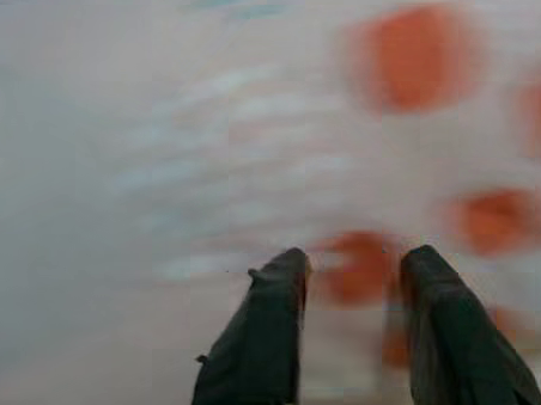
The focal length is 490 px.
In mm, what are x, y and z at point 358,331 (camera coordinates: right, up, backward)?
(21, -31, -115)

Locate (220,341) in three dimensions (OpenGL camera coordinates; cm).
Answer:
(-0.8, -2.2, -7.9)

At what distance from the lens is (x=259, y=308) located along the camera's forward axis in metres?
0.08

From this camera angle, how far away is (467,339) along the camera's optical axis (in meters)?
0.07

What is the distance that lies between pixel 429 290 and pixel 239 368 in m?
0.04

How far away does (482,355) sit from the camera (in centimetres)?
6.9

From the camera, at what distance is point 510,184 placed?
114 millimetres

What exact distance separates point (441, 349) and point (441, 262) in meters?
0.03

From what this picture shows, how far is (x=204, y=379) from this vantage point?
74 mm

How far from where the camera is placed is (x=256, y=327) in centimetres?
7.6

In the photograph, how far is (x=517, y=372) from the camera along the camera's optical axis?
0.221ft

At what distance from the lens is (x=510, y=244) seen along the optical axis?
114mm

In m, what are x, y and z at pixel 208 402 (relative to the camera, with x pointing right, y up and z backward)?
(-0.008, -0.028, -0.069)

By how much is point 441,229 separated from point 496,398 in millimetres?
56

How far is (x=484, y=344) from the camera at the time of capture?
0.07m
